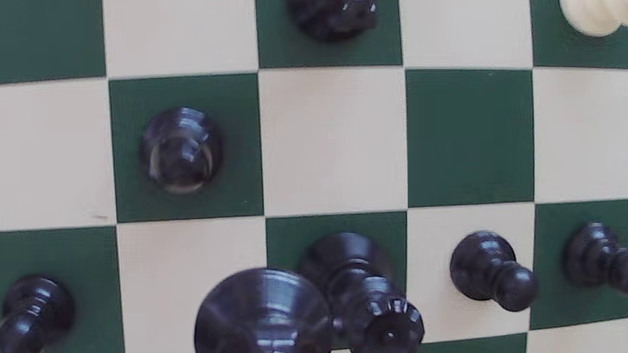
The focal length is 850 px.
Operator: What is the depth value of the board located at (32, 152)?
Robot: It's about 199 millimetres away.
Operator: In this picture, how far from the camera is the spot at pixel (212, 231)?
Robot: Roughly 208 millimetres.
Operator: For this image, determine the depth of the spot at pixel (157, 251).
Robot: Maybe 207 millimetres.
Operator: From where this photo was taken, how far away is the spot at pixel (429, 156)?
Robot: I'd say 215 millimetres.
Operator: What is the distance between the camera and the spot at pixel (133, 294)?
Robot: I'd estimate 207 millimetres.
Operator: From the spot at pixel (85, 53), how far is the board located at (32, 152)?
Robot: approx 28 millimetres
